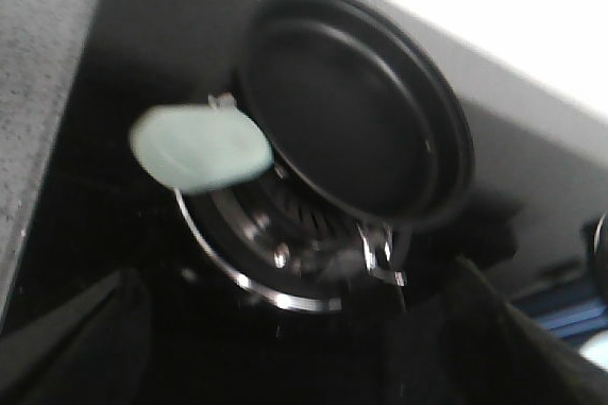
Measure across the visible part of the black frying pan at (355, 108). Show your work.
Actual span ≈ 15.9 cm
Edges: (252, 20), (462, 200)
Span in the image = √((462 − 252)² + (200 − 20)²) = 277 px
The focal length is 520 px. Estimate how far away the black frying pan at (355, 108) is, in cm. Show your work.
Distance from the camera = focal length × actual span ÷ span in the image = 520 × 15.9 ÷ 277 = 29.8 cm
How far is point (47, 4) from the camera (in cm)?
32.5
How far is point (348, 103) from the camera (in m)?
0.331
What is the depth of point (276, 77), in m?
0.303
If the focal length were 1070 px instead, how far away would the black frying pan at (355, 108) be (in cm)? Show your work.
Distance from the camera = focal length × actual span ÷ span in the image = 1070 × 15.9 ÷ 277 = 61.4 cm
